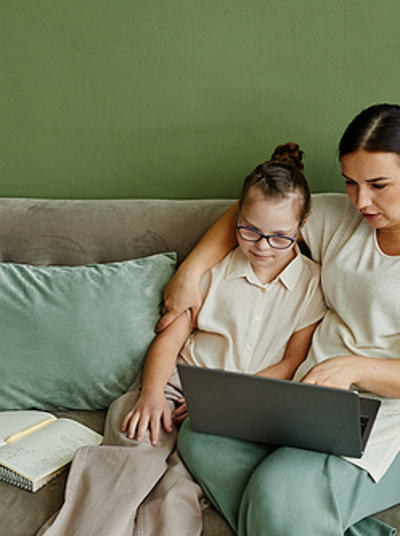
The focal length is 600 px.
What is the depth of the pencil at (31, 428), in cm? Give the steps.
Opposite edges: (5, 442), (56, 417)
Physical size parallel to the image plane: about 14.0 cm
Size in pixels = sqrt((56 - 5)^2 + (442 - 417)^2) = 57 px
Distance = focal length * physical size / size in pixels = 600 * 14.0 / 57 = 147.4 cm
